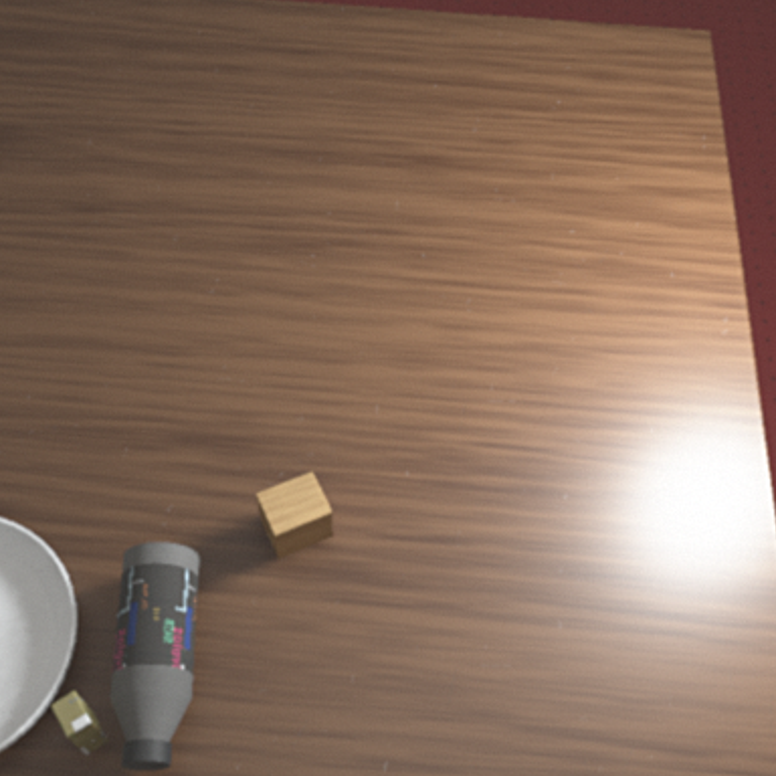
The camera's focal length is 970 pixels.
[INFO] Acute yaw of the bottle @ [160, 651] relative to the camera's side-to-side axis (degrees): 87
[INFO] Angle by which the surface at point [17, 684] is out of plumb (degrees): 90
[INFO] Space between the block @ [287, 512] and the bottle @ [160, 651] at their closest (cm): 5.2
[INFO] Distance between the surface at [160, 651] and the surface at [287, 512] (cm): 12.7
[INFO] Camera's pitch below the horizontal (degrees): 57
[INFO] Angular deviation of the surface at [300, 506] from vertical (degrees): 90
